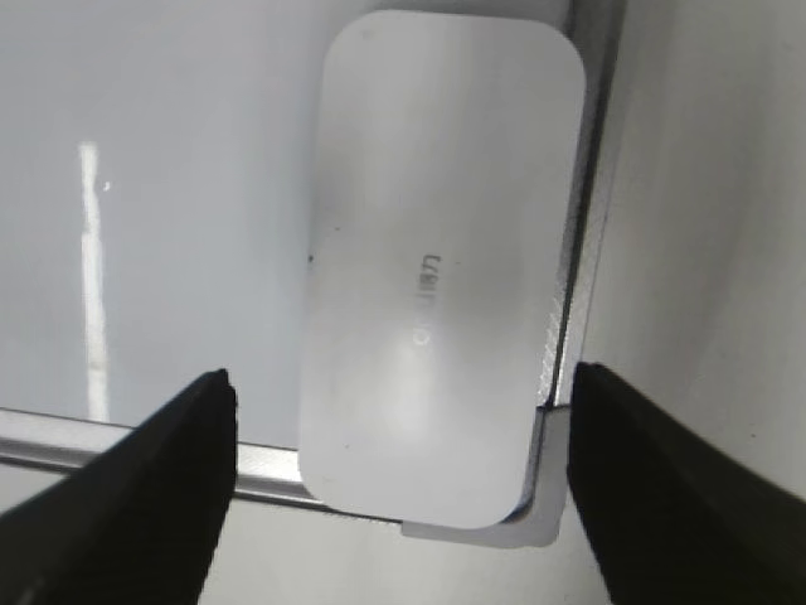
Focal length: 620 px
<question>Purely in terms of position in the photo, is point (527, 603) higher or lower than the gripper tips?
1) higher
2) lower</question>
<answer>2) lower</answer>
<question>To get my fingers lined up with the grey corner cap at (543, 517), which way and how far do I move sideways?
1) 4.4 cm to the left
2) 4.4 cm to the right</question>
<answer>2) 4.4 cm to the right</answer>
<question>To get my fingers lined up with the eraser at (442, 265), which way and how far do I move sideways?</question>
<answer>1.2 cm to the right</answer>
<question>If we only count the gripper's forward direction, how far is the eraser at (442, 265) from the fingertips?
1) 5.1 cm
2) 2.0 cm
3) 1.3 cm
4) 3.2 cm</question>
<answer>1) 5.1 cm</answer>
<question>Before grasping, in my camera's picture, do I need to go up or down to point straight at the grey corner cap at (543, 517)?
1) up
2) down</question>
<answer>2) down</answer>
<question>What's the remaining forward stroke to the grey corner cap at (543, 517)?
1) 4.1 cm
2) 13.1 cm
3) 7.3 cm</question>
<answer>1) 4.1 cm</answer>
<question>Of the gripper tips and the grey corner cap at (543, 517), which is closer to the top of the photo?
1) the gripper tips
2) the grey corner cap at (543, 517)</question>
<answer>1) the gripper tips</answer>
